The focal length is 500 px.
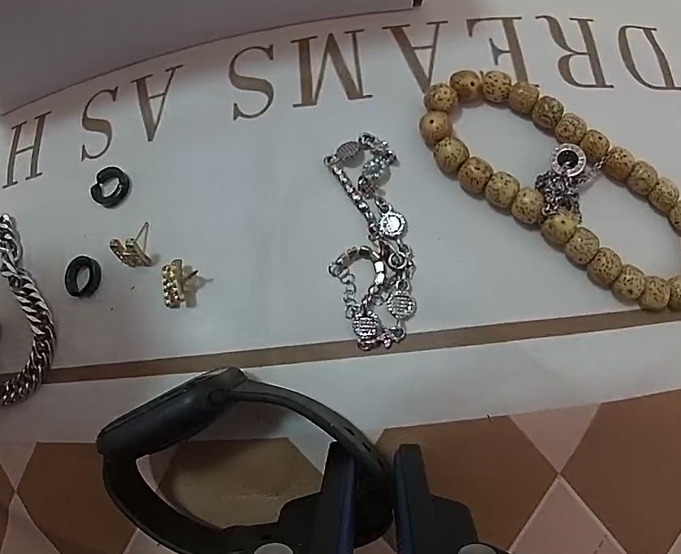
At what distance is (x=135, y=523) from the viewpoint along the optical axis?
122 millimetres

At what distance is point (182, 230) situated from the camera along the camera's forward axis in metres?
0.147

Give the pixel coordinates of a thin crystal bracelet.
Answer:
[378,242]

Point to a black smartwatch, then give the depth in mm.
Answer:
(183, 421), 115 mm

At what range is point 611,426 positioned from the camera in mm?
120

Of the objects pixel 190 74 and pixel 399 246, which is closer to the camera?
pixel 399 246

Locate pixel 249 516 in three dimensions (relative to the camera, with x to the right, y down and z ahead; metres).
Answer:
(-0.027, 0.067, 0.130)

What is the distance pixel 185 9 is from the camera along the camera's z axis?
0.139 metres

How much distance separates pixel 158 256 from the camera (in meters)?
0.148

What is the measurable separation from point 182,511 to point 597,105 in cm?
17.8

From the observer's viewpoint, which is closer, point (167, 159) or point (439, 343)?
point (439, 343)

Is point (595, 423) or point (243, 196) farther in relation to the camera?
point (243, 196)

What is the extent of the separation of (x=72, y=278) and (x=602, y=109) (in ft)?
0.585

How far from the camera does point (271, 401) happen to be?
0.400 ft

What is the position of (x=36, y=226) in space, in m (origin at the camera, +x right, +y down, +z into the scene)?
(-0.110, -0.021, 0.158)

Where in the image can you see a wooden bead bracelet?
(572, 186)

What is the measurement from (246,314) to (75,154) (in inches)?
3.61

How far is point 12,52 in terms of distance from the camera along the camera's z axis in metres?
0.136

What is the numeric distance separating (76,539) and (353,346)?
11.7 cm

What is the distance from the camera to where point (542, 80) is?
0.460 ft
